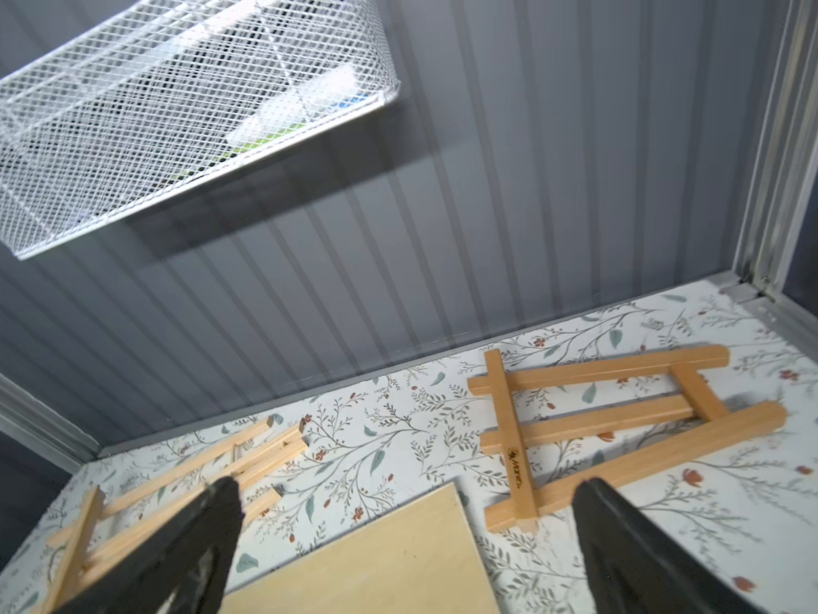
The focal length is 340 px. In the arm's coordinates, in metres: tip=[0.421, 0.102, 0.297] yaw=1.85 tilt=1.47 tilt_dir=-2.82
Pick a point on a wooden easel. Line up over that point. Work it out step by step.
Wooden easel: at (726, 429)
Going straight down, the gripper lands: below the image
Gap right in the image: about 0.209 m
Gap up in the image: about 0.152 m
Image right, in the arm's axes = (cos(yaw), sin(yaw)) = (cos(1.85), sin(1.85)) = (-0.276, 0.961)
Image up, in the arm's axes = (-sin(yaw), cos(yaw)) = (-0.961, -0.276)
Move = gap right * image right + gap up * image up = 0.209 * (-0.276, 0.961) + 0.152 * (-0.961, -0.276) = (-0.204, 0.159) m
New position = tip + move = (0.421, 0.102) + (-0.204, 0.159) = (0.217, 0.261) m
Distance to move = sqrt((-0.204)^2 + 0.159^2) = 0.259 m
Lined up before moving (within 0.02 m)? 0.259 >= 0.02, so no
